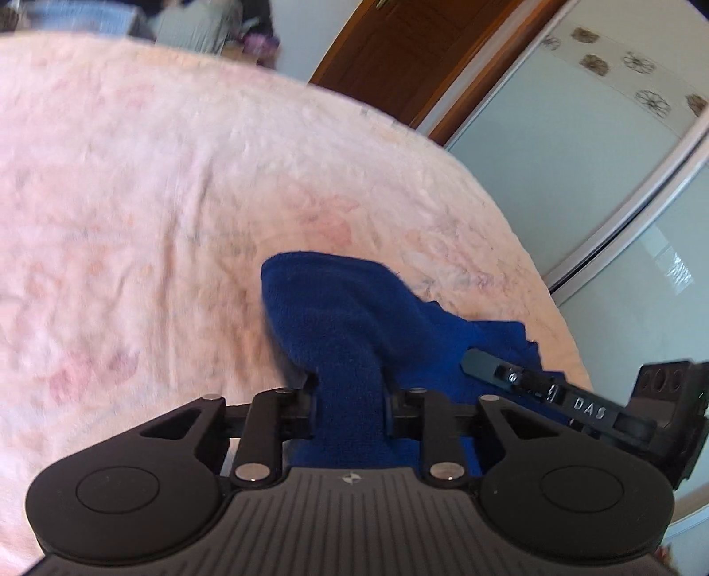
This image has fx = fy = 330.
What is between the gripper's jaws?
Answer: A piece of dark blue fabric is between the jaws.
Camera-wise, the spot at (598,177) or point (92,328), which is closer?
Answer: point (92,328)
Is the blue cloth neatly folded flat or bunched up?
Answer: The blue cloth is bunched up.
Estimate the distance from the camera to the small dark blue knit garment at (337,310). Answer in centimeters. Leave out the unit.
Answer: 16.7
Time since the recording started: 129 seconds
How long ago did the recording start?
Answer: 129 seconds
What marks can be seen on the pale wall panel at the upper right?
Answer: It has a band of small round flower-like and brownish motifs.
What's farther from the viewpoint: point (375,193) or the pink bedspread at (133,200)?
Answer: point (375,193)
